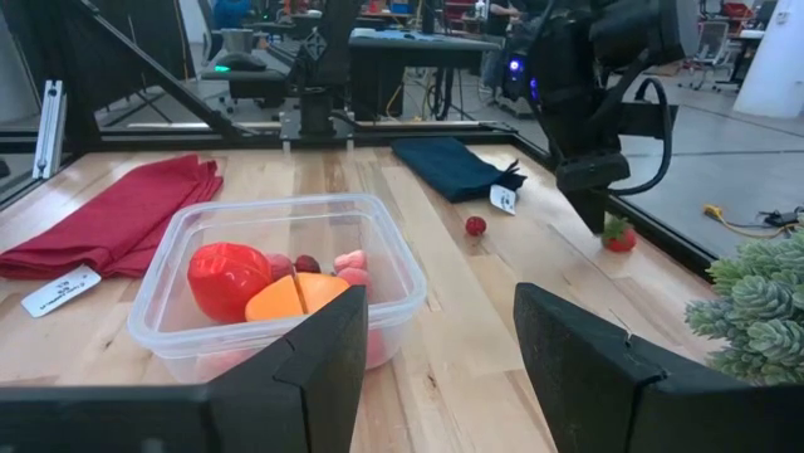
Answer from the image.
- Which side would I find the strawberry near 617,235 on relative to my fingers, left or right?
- Pretty sure it's right.
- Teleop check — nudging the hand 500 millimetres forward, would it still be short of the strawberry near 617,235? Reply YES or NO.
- NO.
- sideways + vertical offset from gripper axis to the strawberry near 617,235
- Go 220 millimetres to the right and 106 millimetres down.
